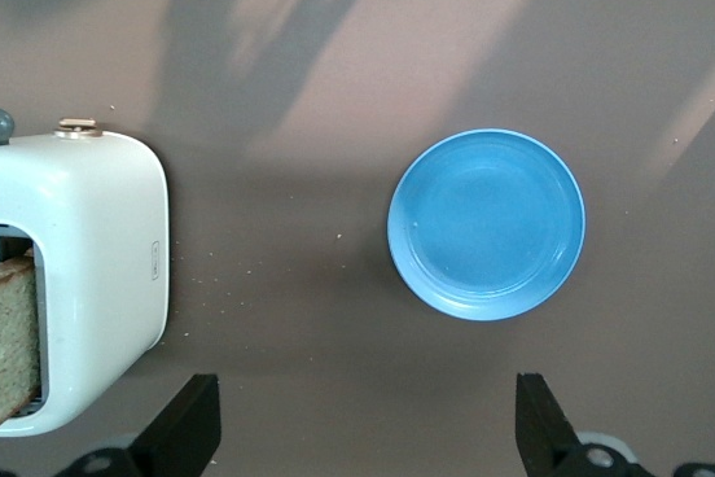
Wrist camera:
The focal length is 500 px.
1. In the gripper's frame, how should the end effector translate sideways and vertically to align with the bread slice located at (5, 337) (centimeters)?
left 26.7, down 5.4
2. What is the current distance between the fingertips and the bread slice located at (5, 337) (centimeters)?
32.6
